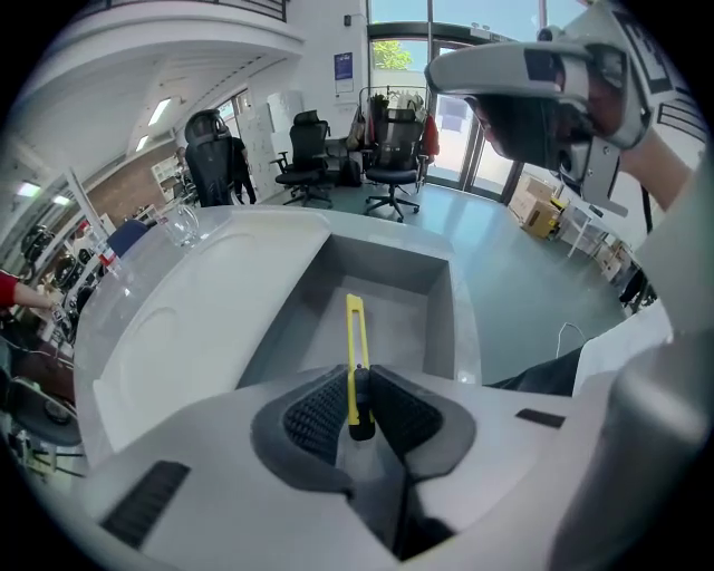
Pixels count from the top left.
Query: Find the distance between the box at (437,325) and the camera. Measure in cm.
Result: 13.2
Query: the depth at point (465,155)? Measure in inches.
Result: 81.6
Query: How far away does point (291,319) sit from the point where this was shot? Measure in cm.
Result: 16.1
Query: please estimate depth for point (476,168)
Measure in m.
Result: 2.143
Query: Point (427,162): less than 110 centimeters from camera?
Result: No.
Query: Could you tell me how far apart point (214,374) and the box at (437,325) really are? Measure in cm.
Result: 15.9
